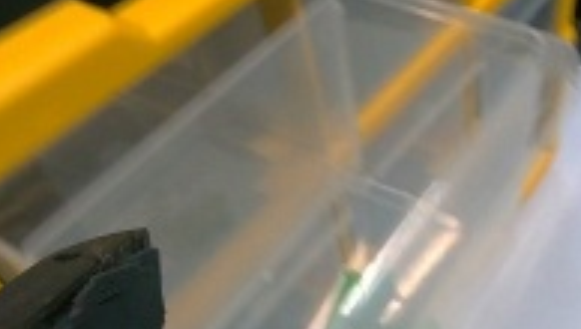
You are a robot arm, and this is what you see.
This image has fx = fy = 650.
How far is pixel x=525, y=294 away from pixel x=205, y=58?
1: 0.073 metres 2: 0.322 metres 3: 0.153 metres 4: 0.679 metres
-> 2
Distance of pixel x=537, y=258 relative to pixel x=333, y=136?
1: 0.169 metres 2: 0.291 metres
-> 2
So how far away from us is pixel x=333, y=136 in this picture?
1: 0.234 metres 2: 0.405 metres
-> 1
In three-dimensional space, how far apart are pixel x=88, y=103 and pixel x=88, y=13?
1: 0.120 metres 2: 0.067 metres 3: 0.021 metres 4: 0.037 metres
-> 3
